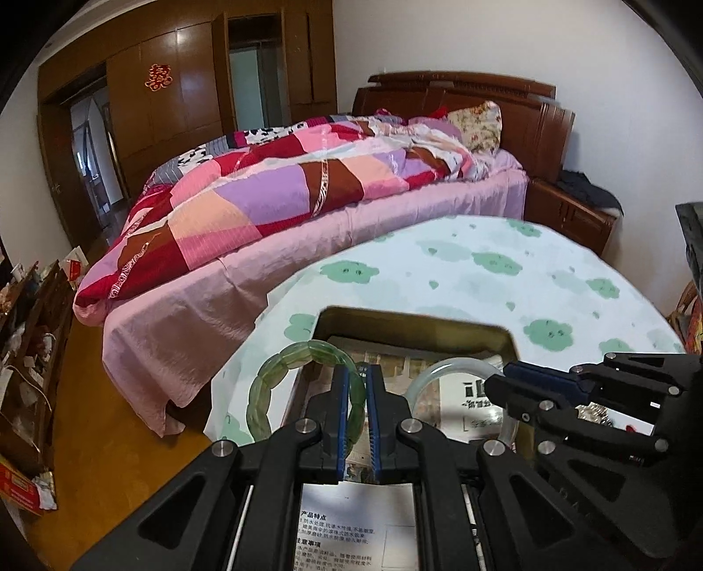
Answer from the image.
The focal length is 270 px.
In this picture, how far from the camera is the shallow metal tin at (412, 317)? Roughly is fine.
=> 197 millimetres
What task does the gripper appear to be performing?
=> It appears to be handling a green bracelet at an open metal tin.
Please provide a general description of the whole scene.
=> The photo shows a bedroom with a wooden bed covered by a colourful patchwork quilt, brown wooden panelling and a cluttered low shelf at the left. In the foreground, a black gripper reaches over a table with a green-and-white patterned cover. An open metal tin, a green bracelet and a pale ring-shaped item are near the gripper's jaws.
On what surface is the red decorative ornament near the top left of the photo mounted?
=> On the brown wooden panelling
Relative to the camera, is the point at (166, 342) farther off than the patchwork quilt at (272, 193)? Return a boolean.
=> false
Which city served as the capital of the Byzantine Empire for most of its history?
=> Constantinople
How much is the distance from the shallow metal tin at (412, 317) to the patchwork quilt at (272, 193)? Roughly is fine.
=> 628 millimetres
